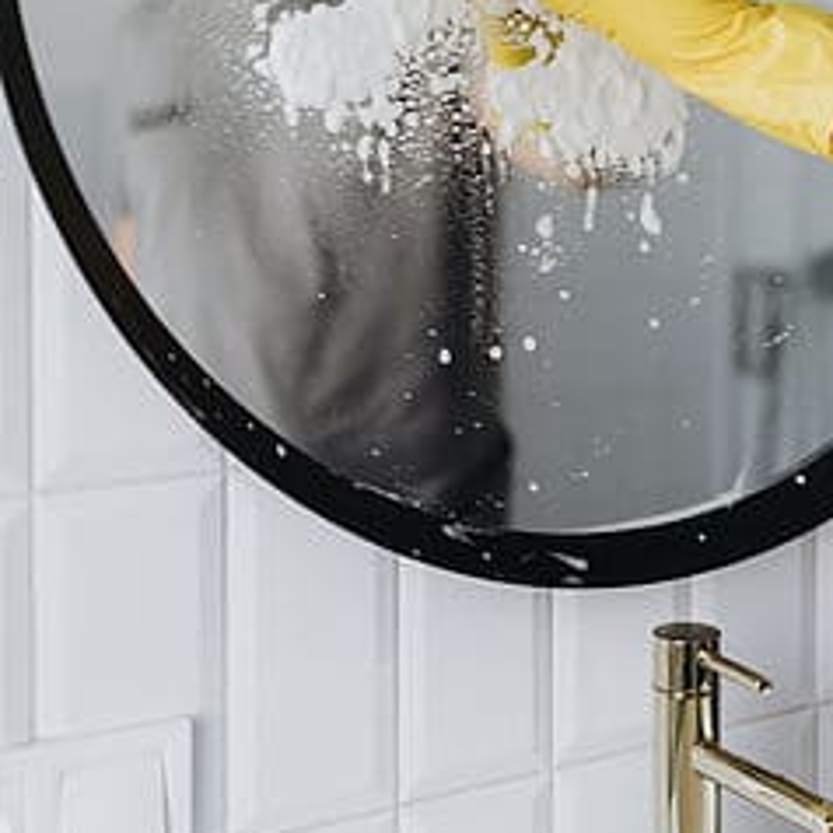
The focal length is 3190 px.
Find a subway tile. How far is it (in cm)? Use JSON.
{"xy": [306, 666], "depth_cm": 144.3}
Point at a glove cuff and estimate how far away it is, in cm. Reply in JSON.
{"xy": [799, 78], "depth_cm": 137.5}
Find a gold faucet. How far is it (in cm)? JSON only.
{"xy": [743, 778], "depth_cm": 146.4}
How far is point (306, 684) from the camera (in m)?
1.44
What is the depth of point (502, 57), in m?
1.46
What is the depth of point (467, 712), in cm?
150.1
